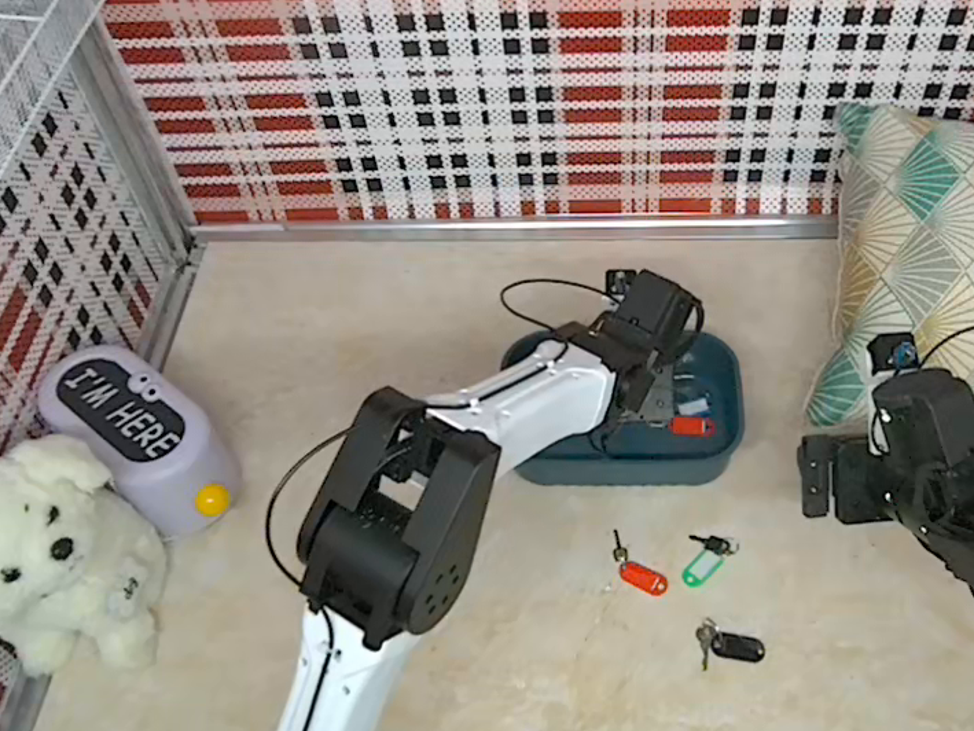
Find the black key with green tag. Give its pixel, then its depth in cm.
(704, 565), 95.7 cm
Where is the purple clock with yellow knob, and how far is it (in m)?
(151, 441), 0.922 m
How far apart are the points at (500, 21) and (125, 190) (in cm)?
48.8
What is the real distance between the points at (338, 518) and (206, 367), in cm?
59.8
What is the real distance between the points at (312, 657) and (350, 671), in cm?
2.8
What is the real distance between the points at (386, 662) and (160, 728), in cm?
37.6
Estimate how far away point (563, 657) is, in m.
0.900
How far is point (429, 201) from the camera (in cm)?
127.7
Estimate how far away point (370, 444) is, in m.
0.618
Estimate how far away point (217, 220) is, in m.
1.274
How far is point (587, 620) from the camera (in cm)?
92.2
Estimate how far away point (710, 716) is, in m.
0.869
